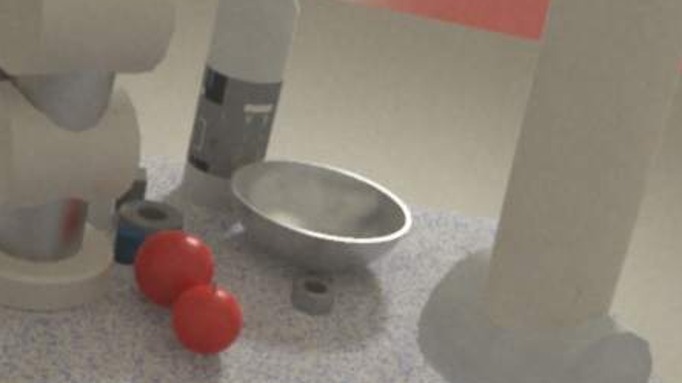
distance camera the bottle near column 242, row 73
(in centimeters) Tell me briefly.
Close to 112 cm.
How far is point column 214, row 99 to the bottle near column 242, row 73 (centimeters)? Tell me briefly.
5 cm
Give the depth of point column 108, row 326 relative to the camera. (in centimeters) Tell me briefly.
Roughly 91 cm from the viewpoint.
